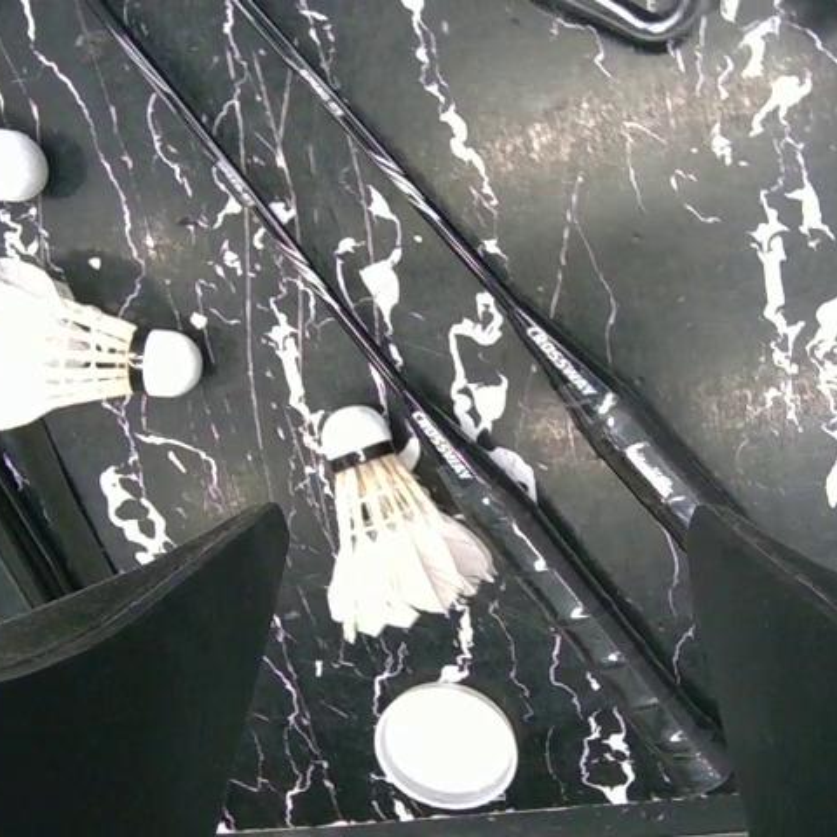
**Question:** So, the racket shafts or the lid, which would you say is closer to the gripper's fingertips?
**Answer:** racket shafts

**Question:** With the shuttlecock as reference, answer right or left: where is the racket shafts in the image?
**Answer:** right

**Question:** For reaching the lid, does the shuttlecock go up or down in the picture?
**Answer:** down

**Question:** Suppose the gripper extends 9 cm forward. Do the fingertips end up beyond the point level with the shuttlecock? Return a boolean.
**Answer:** True

